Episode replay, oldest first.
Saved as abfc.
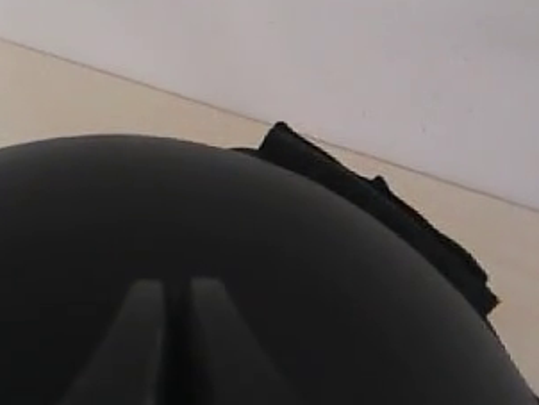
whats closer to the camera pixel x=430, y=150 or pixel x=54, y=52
Pretty sure it's pixel x=430, y=150.
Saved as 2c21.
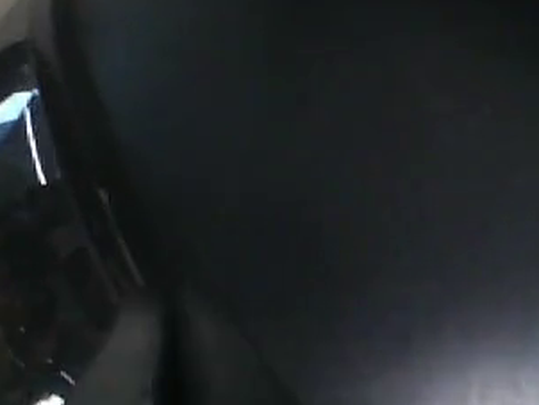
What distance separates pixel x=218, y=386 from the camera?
About 9.1 cm from the camera.
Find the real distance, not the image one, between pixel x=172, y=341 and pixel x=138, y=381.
It comes to 1.0 cm.
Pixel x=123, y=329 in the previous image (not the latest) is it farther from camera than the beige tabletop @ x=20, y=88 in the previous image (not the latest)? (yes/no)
No
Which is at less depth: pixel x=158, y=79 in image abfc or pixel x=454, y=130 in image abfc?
Pixel x=454, y=130 in image abfc, by the look of it.
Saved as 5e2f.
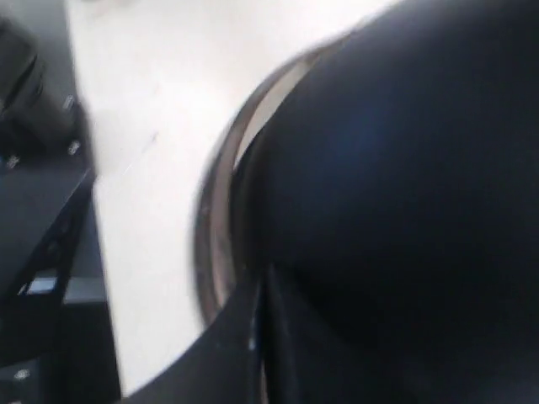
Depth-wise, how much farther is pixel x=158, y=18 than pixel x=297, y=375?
Pixel x=158, y=18 is farther by 56.1 cm.
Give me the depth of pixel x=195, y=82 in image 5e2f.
The camera is 56.9 cm from pixel x=195, y=82 in image 5e2f.
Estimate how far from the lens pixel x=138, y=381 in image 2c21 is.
The camera is 9.1 cm from pixel x=138, y=381 in image 2c21.
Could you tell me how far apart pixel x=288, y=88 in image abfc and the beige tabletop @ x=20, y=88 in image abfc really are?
Somewhere around 29.3 cm.
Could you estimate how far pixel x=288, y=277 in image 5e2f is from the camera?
I'd say 10.7 cm.
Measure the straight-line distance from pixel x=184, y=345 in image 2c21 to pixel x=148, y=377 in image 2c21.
About 0.8 cm apart.
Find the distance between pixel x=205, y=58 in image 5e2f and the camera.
Around 59.0 cm.
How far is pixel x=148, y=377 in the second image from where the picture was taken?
Somewhere near 9.2 cm.
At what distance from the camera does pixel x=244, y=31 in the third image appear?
61.5 cm.
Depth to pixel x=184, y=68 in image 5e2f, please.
Looks like 58.1 cm.
